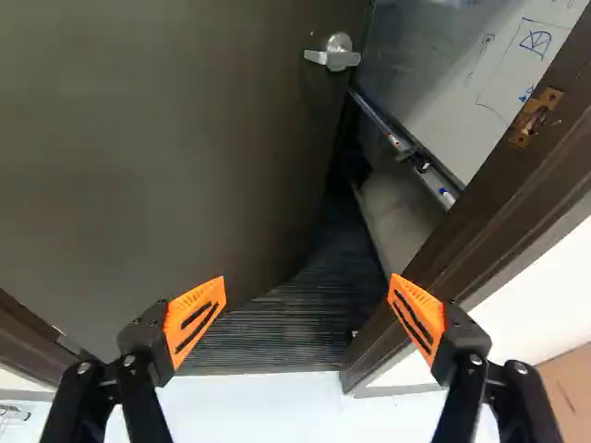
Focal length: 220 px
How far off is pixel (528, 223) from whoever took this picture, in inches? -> It's 10.5 in away.
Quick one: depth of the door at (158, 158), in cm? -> 49.2 cm or so.
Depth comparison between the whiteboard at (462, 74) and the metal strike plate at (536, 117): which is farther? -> That would be the whiteboard.
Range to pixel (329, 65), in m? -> Maybe 0.542 m.
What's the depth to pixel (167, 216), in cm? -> Roughly 60.4 cm.
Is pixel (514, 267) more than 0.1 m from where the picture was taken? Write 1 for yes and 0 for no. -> 1
